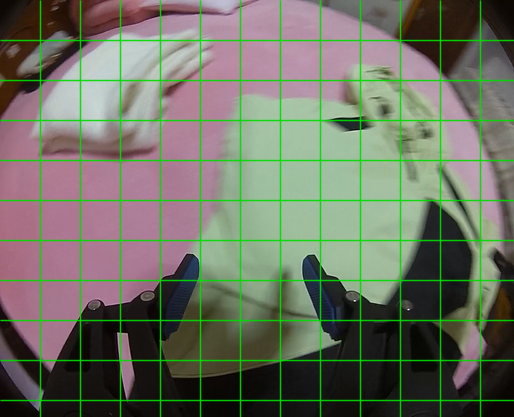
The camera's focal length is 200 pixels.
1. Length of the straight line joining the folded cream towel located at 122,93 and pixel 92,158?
~10.8 cm.
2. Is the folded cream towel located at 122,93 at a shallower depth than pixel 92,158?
Yes.
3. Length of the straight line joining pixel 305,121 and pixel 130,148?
~23.6 cm.
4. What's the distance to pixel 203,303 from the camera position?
~16.7 cm.
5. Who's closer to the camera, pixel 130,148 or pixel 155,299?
Pixel 155,299.
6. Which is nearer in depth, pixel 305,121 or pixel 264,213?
Pixel 264,213.
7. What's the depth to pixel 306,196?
~20.3 cm.
